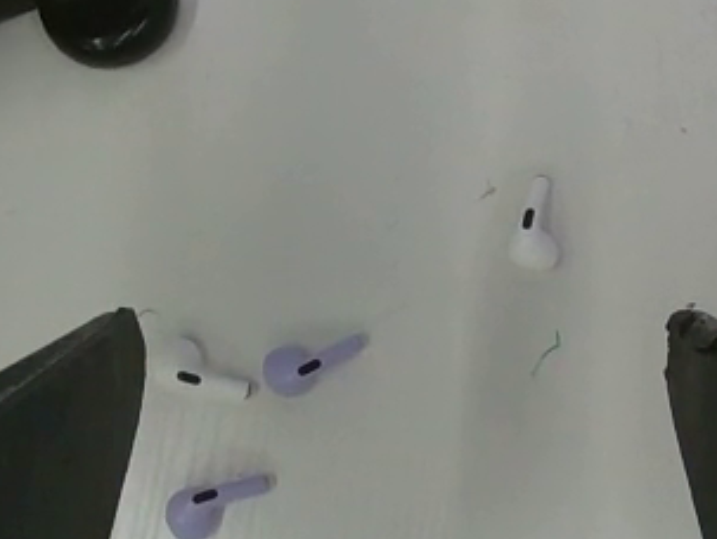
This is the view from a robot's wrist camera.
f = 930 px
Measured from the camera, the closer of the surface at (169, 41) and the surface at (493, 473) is the surface at (493, 473).
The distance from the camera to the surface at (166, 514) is 30 cm.
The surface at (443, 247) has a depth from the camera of 31 cm.
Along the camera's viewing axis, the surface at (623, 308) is 30 cm out.
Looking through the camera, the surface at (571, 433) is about 29 cm away.
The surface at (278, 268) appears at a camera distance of 32 cm.
